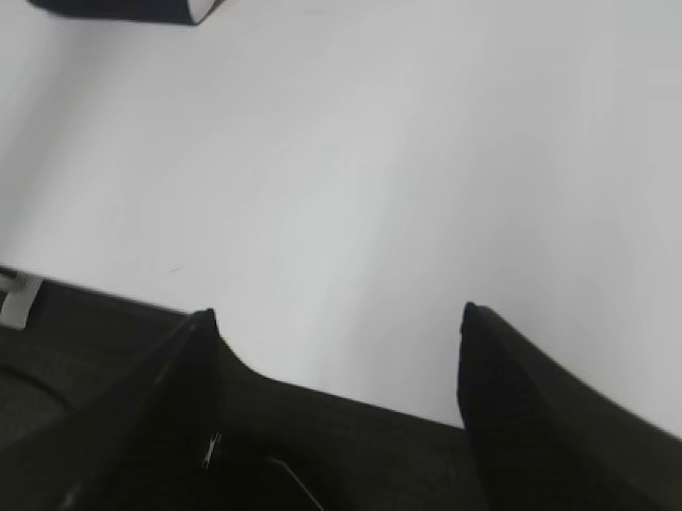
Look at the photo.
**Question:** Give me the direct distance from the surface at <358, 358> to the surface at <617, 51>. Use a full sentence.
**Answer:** The vector from the surface at <358, 358> to the surface at <617, 51> has a length of 10.7 inches.

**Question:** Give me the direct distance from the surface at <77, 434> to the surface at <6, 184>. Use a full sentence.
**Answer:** The vector from the surface at <77, 434> to the surface at <6, 184> has a length of 14.2 inches.

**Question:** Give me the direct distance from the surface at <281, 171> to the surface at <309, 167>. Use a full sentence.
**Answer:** The vector from the surface at <281, 171> to the surface at <309, 167> has a length of 0.7 inches.

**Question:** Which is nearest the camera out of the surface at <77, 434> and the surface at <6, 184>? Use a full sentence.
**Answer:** Checking the surface at <77, 434> against the surface at <6, 184>, the one with less depth is the surface at <77, 434>.

